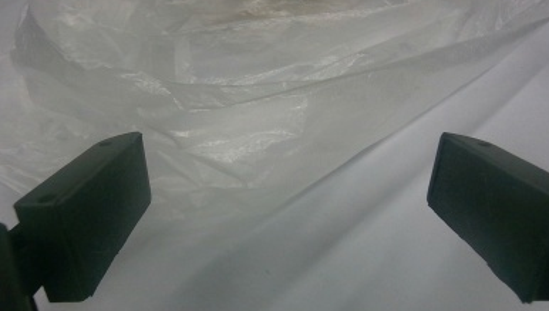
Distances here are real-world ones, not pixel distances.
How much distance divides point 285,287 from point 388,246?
4.6 centimetres

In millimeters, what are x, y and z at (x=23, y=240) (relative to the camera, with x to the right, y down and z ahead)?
(-47, 16, 56)

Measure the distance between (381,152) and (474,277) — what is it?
0.07m

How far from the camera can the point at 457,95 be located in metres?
0.19

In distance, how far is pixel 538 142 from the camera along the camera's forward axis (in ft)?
0.54

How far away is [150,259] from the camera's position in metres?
0.12

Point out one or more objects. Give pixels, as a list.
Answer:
- clear plastic bag [251, 91]

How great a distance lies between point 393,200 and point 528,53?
0.19m

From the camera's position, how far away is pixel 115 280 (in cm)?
11.5

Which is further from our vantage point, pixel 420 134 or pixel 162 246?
pixel 420 134

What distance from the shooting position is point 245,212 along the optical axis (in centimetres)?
13.7

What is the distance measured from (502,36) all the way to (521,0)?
0.283 ft

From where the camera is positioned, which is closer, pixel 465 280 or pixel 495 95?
pixel 465 280

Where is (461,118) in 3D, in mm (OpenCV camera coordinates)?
(107, -21, 178)

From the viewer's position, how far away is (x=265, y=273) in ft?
0.38

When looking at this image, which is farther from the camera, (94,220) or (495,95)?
(495,95)

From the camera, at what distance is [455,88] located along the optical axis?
0.20 metres

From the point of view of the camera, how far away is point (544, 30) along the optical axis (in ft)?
0.83
